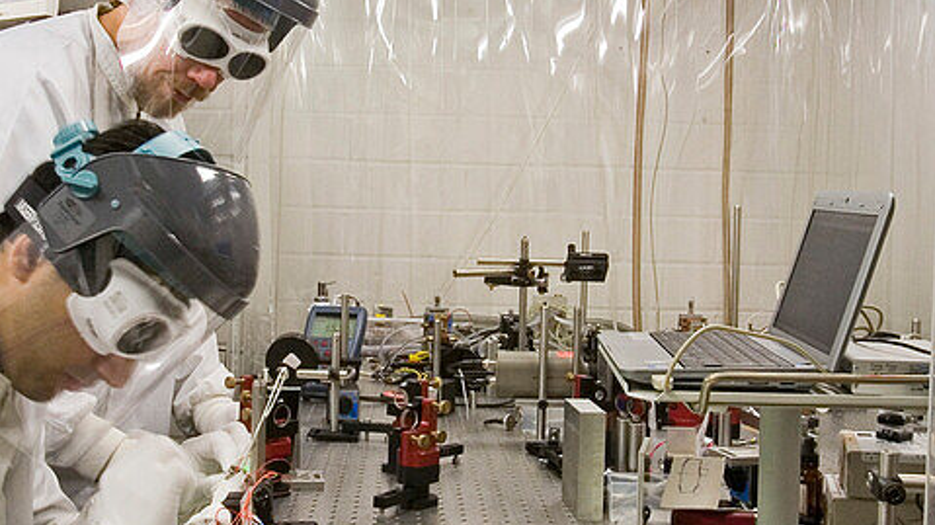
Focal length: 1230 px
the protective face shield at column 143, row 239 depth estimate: 3.5ft
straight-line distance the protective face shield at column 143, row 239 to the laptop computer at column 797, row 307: 3.5ft
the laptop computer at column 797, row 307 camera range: 5.8ft
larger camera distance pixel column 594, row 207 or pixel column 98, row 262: pixel column 594, row 207
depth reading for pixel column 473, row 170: 11.8ft
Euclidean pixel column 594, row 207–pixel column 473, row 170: 1.2ft
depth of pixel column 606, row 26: 11.8ft
